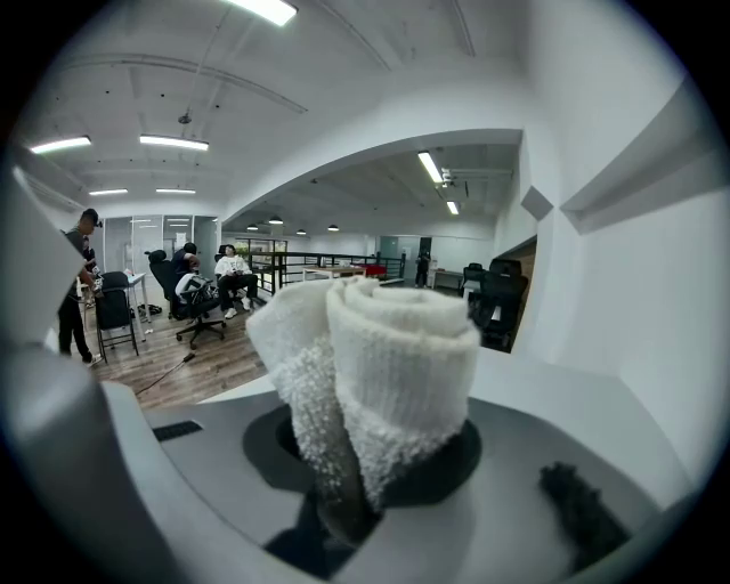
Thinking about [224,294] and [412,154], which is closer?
[224,294]

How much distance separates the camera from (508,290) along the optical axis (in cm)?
147.8

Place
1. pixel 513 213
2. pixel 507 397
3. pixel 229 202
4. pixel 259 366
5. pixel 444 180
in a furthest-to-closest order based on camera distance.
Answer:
pixel 229 202 → pixel 444 180 → pixel 513 213 → pixel 259 366 → pixel 507 397

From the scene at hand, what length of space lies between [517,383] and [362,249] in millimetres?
5180

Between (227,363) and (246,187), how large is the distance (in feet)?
14.188

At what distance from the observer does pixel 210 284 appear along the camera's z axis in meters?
1.826

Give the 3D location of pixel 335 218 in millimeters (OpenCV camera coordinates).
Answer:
(-1039, -2510, 5332)

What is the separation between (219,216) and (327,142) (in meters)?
5.652

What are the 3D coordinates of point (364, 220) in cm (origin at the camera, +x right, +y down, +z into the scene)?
(-10.0, -243.8, 539.9)

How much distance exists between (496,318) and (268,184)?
167.10 inches

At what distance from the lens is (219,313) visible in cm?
227.8

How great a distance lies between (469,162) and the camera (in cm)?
273.1

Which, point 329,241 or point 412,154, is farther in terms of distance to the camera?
point 329,241

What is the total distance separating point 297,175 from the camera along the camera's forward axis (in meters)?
2.166

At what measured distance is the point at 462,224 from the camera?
16.515 feet

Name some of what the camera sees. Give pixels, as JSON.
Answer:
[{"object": "cloth", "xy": [378, 376]}]

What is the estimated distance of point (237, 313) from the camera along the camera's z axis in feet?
8.237

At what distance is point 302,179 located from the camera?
226.2 centimetres
